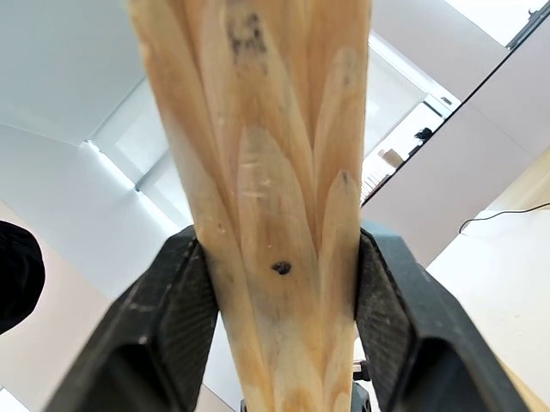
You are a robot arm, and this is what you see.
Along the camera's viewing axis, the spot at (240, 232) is 6.6 cm out.
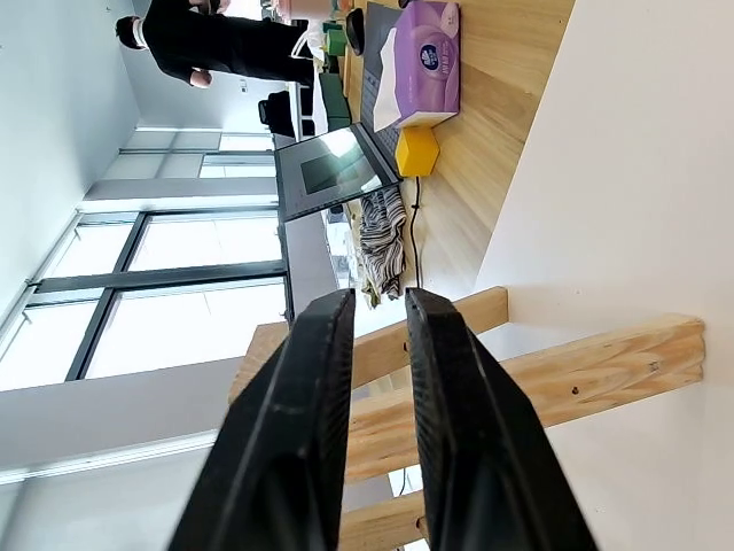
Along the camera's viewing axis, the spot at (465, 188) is 44.2 cm out.
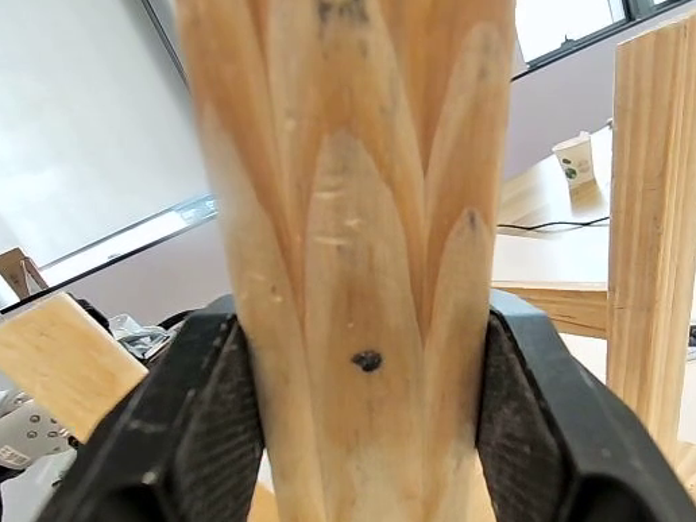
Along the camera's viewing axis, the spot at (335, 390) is 7.1 cm out.
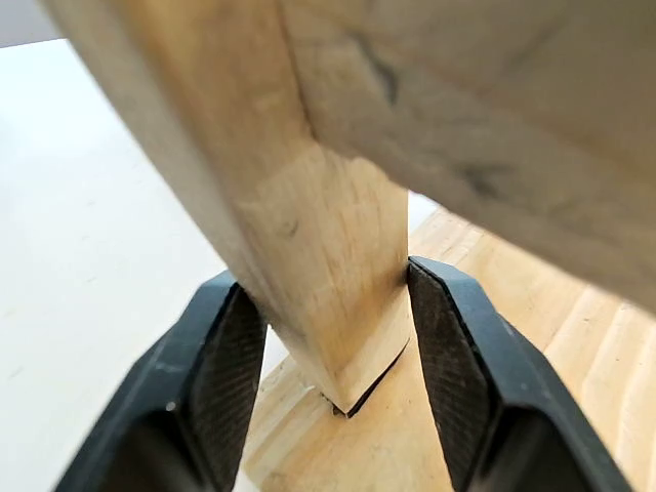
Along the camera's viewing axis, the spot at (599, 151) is 3.8 cm out.
